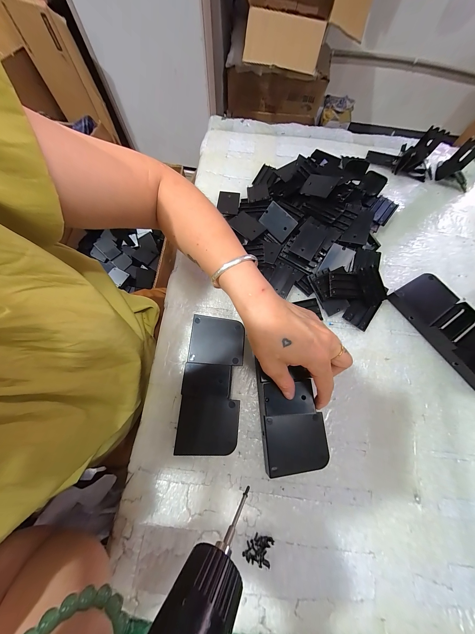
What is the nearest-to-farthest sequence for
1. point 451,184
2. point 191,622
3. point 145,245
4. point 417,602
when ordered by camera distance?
point 191,622
point 417,602
point 451,184
point 145,245

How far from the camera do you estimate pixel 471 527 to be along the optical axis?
0.237 meters

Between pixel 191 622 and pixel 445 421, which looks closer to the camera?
pixel 191 622

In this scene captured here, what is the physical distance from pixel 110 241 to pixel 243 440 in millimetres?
1021

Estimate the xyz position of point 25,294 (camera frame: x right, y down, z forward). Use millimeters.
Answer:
(-169, -18, 165)

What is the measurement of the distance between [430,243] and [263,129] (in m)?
0.384

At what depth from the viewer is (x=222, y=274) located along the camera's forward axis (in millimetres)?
207

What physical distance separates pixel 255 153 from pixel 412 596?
65.5cm

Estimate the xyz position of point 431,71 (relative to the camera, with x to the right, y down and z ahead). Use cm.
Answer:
(99.8, -126.3, 106.6)

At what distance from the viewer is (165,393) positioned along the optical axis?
10.75 inches

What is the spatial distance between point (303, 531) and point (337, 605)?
69 mm

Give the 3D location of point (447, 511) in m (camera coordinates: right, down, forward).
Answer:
(0.244, 0.226, 0.241)

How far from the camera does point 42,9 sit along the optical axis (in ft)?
2.686

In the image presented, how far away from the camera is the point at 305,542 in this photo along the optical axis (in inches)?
8.94

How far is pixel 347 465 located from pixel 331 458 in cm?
2.0

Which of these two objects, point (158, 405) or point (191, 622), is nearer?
point (191, 622)

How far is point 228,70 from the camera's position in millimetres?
1009

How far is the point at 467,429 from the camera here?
268 mm

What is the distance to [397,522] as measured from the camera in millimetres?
237

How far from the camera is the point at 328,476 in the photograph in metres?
0.249

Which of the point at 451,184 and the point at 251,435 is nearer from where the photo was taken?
the point at 251,435

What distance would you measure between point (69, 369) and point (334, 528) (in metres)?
0.328

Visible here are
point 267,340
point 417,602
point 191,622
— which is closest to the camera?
point 191,622
